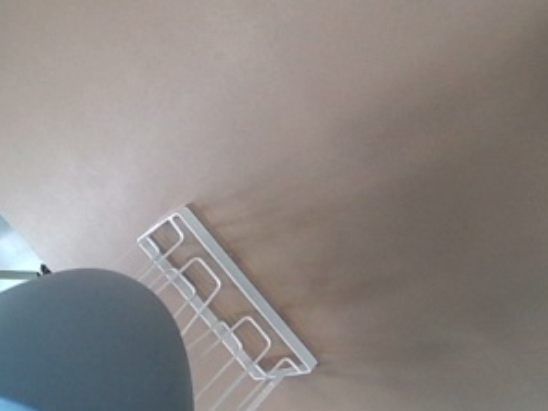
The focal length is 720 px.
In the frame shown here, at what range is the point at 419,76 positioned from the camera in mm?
464

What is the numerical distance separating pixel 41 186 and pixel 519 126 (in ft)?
2.412

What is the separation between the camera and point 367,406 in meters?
0.783

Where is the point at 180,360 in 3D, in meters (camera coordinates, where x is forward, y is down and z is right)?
(0.175, 0.038, -0.023)

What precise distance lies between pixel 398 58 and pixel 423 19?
0.117 ft

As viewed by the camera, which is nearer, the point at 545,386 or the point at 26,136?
the point at 545,386

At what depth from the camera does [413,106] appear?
48.3 centimetres

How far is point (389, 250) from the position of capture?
593mm

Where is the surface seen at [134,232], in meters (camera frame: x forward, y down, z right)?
(0.893, 0.034, -0.176)

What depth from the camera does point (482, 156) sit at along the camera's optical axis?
0.473m

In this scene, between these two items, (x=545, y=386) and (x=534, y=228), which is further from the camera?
(x=545, y=386)

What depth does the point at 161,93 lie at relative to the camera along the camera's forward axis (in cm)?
66.3

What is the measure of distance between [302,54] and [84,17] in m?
0.255

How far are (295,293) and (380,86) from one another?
303 mm

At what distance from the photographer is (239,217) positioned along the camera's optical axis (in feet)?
2.339

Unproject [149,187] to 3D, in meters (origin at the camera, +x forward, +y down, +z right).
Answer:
(0.796, -0.019, -0.140)

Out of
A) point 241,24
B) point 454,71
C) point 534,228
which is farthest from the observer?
point 241,24

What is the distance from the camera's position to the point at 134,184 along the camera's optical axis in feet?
2.667

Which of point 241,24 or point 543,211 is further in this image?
point 241,24

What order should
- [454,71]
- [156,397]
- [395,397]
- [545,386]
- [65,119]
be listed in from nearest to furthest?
[156,397] < [454,71] < [545,386] < [395,397] < [65,119]

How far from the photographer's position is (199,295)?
87.9 centimetres

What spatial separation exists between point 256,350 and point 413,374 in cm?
24.0

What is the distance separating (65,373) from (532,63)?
1.171ft
